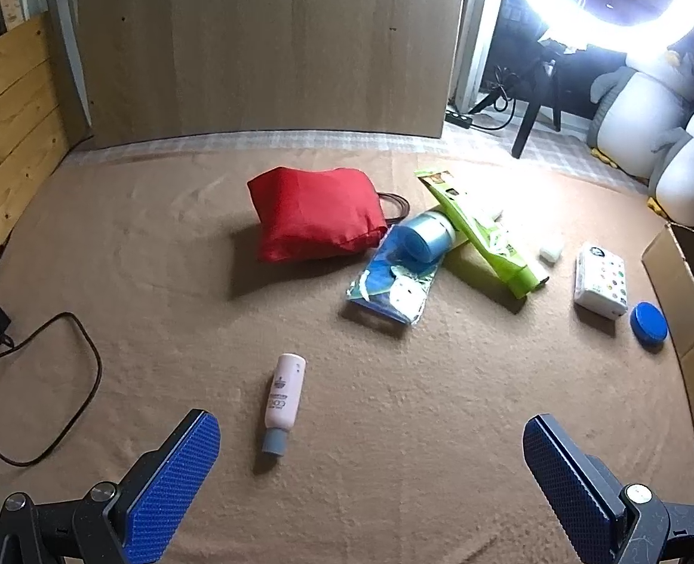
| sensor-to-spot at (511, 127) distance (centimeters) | 54.1 |
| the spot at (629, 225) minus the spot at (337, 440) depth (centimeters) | 16.3 |
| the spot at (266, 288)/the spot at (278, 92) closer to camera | spot at (266, 288) |
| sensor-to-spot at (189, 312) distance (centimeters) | 29.9 |
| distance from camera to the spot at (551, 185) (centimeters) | 43.6 |
